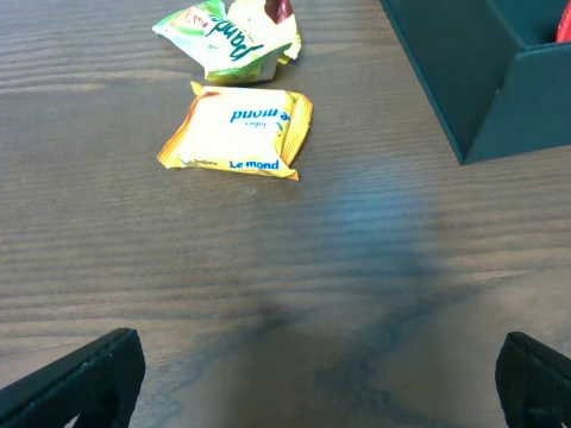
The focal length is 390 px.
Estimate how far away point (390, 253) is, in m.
0.203
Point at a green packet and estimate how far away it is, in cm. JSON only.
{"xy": [236, 49], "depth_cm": 23.7}
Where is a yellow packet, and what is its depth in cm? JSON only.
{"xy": [240, 132], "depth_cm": 21.7}
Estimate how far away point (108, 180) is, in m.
0.233
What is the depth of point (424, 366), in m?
0.174
